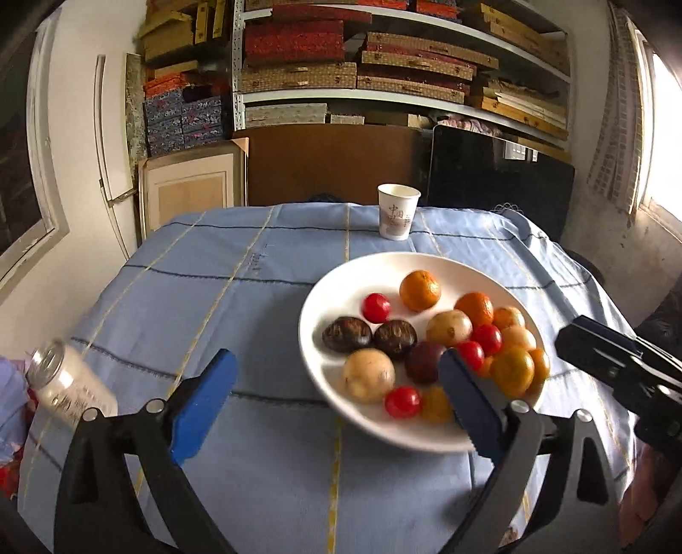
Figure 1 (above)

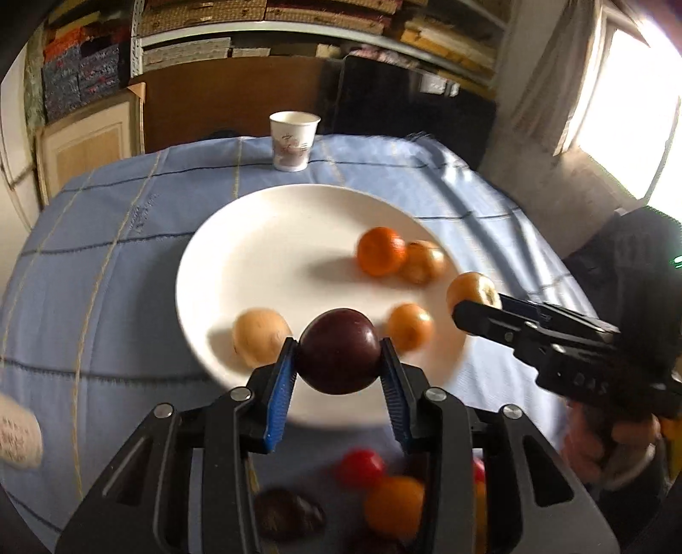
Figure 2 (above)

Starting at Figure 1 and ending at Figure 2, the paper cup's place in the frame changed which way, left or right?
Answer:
left
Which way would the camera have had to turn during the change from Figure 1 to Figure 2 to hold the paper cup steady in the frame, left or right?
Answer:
left
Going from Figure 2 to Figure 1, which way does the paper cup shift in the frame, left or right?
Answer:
right
